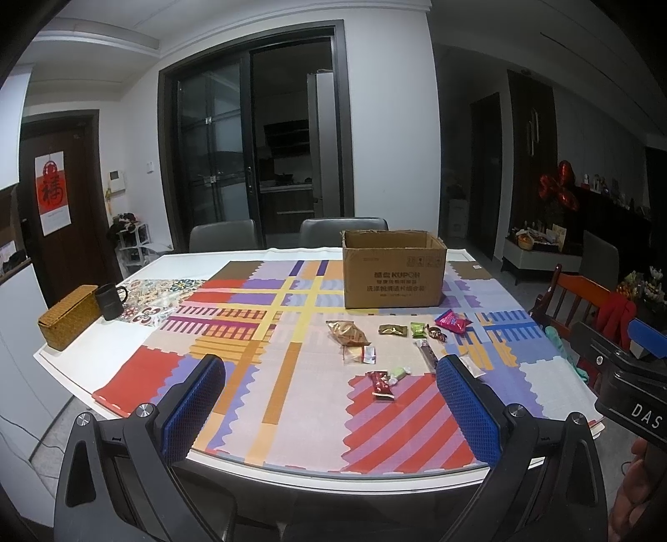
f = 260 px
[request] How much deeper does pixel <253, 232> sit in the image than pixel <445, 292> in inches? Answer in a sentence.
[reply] Taking pixel <445, 292> as the reference, pixel <253, 232> is farther away by 19.9 inches.
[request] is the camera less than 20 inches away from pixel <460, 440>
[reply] Yes
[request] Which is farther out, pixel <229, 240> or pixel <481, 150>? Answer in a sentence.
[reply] Between pixel <229, 240> and pixel <481, 150>, the one lying at greater depth is pixel <481, 150>.
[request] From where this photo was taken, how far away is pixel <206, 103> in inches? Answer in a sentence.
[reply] Pixel <206, 103> appears at a camera distance of 58.9 inches.
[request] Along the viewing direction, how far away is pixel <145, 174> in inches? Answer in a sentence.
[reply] Seen from the camera, pixel <145, 174> lies at a depth of 66.1 inches.
